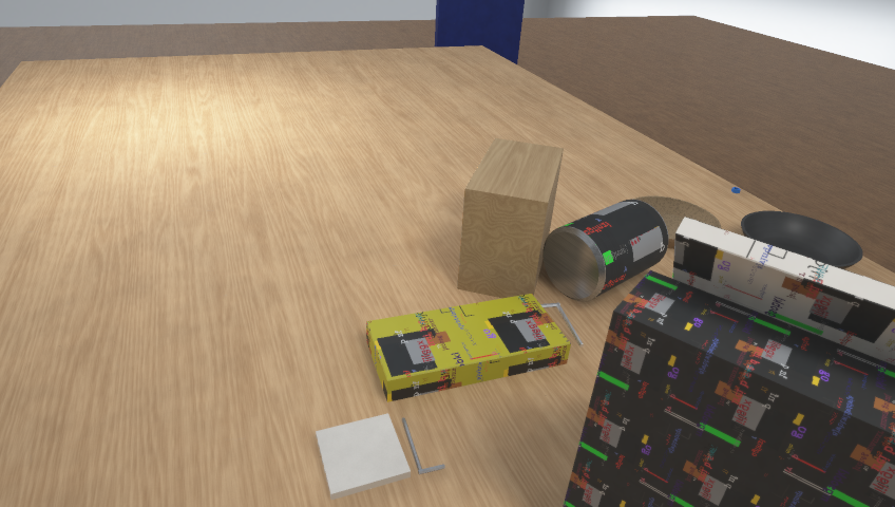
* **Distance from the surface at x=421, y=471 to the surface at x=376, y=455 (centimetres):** 3cm
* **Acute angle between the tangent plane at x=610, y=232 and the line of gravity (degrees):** 65 deg
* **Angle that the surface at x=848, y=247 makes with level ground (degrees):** 57 deg
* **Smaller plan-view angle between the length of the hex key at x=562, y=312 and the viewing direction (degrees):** 13 deg
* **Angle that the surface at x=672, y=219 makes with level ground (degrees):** 2 deg
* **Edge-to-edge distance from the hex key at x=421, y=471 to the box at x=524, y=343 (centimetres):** 2cm
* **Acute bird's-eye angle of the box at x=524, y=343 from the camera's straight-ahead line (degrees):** 69 deg
